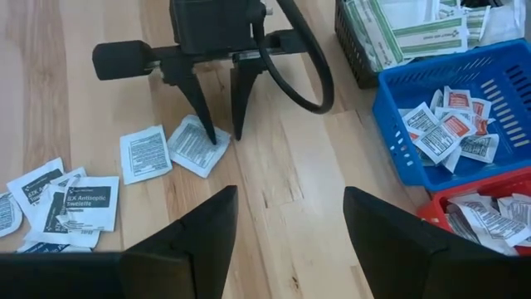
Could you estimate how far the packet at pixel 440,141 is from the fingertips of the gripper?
About 22.5 cm
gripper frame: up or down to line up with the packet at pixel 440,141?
Down
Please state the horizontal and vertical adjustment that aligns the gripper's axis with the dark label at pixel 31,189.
Left: 23.6 cm / down: 6.9 cm
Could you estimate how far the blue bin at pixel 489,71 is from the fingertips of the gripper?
About 29.9 cm
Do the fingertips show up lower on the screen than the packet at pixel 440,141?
Yes
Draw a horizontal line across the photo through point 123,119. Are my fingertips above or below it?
Below
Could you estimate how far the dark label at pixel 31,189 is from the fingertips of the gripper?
About 27.8 cm
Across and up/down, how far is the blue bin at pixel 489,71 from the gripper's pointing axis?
Right: 22.4 cm / up: 3.6 cm
